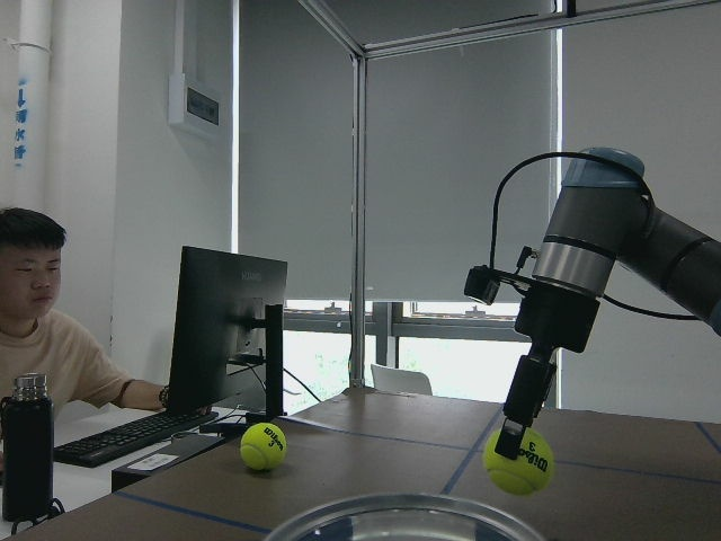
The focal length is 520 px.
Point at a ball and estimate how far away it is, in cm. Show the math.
Pixel: (522, 476)
Edges: (483, 461), (553, 461)
Size in pixels = 553 - 483 = 70 px
True size: about 7.3 cm
Depth = focal length * true size / size in pixels = 520 * 7.3 / 70 = 54.2 cm
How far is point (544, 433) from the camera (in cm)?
100.2
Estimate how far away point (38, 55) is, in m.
2.185
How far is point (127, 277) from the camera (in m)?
2.219
